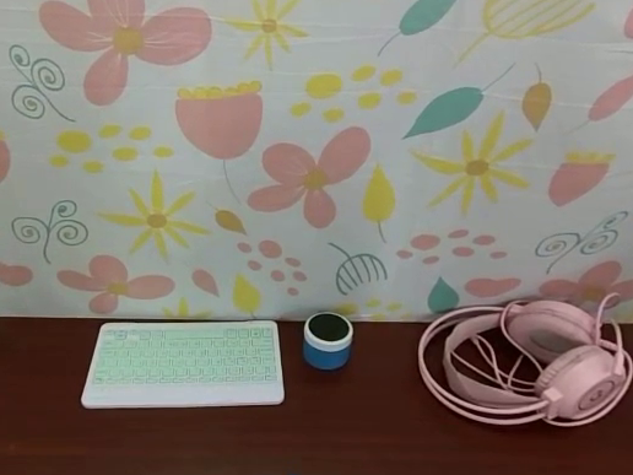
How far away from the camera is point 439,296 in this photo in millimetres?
817

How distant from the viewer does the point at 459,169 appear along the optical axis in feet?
2.122

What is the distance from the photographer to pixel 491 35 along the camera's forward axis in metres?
0.543

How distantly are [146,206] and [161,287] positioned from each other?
0.162m

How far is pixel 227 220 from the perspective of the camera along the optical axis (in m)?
0.682

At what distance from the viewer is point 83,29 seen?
0.499m

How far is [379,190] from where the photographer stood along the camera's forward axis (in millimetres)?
679

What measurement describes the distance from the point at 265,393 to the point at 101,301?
271 mm

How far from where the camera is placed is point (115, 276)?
744 mm

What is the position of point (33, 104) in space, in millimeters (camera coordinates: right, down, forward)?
(-283, -147, 555)

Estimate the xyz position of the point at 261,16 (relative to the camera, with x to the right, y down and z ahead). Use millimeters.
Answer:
(-49, -216, 506)

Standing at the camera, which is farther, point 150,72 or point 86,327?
point 86,327

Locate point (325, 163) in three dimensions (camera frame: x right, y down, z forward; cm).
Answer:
(0.9, -8.9, 63.6)

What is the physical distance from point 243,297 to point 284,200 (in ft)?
0.658

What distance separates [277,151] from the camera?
61.5 centimetres

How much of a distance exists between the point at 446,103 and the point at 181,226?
1.088ft

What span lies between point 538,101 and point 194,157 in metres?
0.348

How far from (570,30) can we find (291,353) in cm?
53.0

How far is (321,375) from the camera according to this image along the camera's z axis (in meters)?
0.778

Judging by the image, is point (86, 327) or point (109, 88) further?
point (86, 327)

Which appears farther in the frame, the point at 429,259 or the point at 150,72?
the point at 429,259
